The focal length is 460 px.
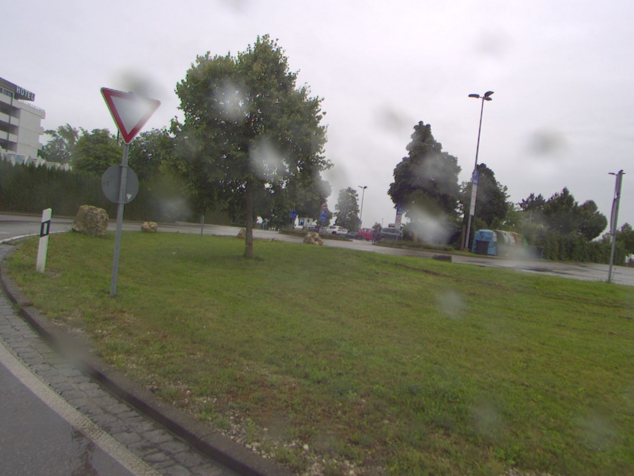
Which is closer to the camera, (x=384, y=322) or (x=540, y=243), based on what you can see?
(x=384, y=322)

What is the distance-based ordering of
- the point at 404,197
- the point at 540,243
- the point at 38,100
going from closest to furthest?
the point at 38,100, the point at 404,197, the point at 540,243

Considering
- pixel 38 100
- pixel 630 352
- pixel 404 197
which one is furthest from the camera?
pixel 404 197

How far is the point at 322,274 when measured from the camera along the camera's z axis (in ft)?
36.0

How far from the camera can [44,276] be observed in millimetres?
7940

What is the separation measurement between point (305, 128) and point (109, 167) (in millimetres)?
30163

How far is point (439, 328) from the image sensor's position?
700 cm

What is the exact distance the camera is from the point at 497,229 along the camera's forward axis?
30011mm

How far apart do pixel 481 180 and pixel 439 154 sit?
1093cm

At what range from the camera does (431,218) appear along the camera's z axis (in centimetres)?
3002

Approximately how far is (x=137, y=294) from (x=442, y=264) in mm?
7698

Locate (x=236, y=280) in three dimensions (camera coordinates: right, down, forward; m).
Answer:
(-1.64, 0.83, 9.52)

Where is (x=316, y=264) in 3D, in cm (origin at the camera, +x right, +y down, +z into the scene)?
(-1, 67, 1219)

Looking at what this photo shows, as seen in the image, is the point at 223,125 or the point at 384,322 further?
the point at 223,125

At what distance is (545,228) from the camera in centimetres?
3775

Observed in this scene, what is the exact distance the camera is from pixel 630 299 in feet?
30.4

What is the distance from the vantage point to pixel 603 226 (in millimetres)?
45162

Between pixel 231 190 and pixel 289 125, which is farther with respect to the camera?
pixel 231 190

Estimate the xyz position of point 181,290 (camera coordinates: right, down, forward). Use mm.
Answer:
(-2408, 899, 8391)

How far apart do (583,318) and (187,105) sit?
9.64m

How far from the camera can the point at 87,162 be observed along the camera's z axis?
3646cm

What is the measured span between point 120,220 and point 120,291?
94.2 feet

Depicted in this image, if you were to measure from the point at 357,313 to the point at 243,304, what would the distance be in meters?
1.87
